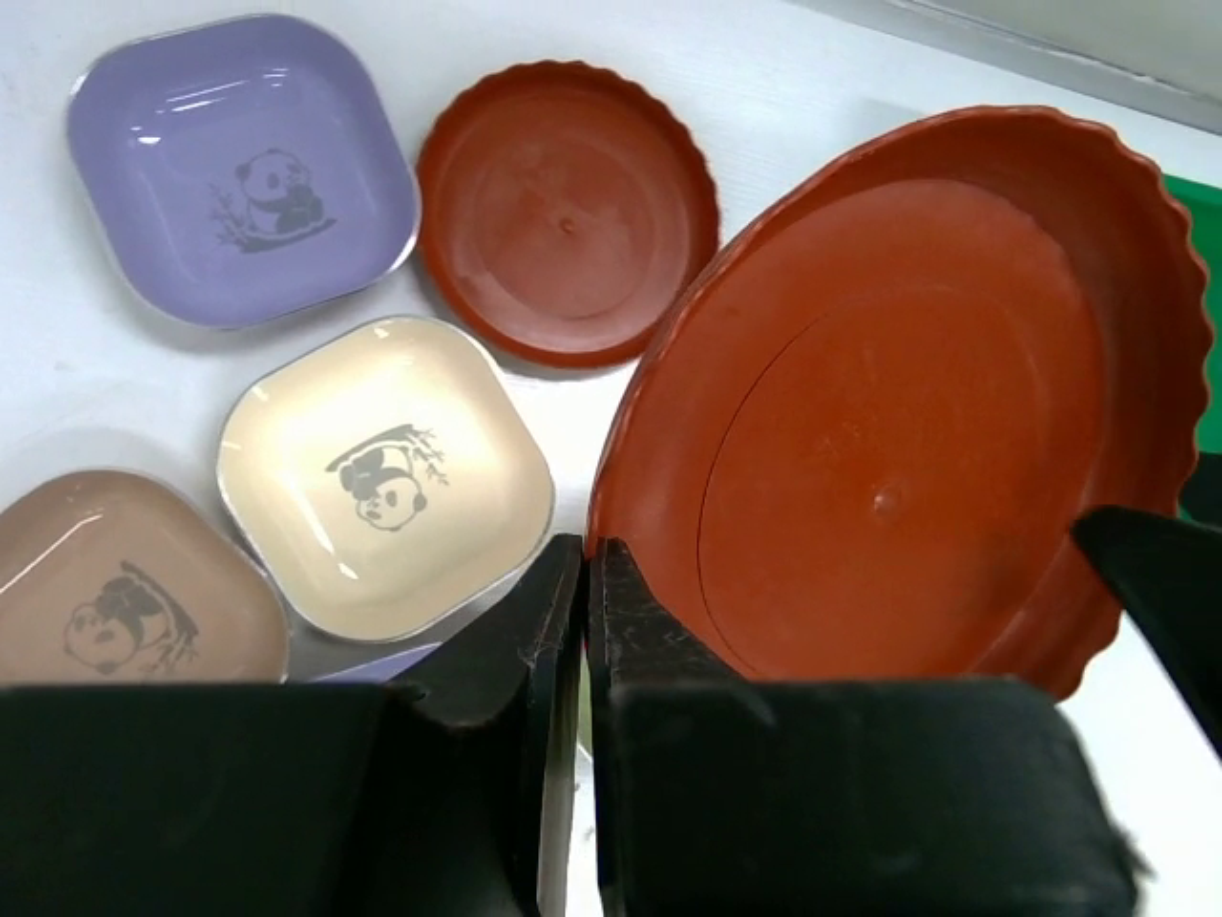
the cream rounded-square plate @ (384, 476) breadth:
0.142 m
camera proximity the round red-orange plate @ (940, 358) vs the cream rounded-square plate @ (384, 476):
the round red-orange plate
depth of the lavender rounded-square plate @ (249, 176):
0.383 m
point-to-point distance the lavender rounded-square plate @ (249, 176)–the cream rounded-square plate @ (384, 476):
0.170 m
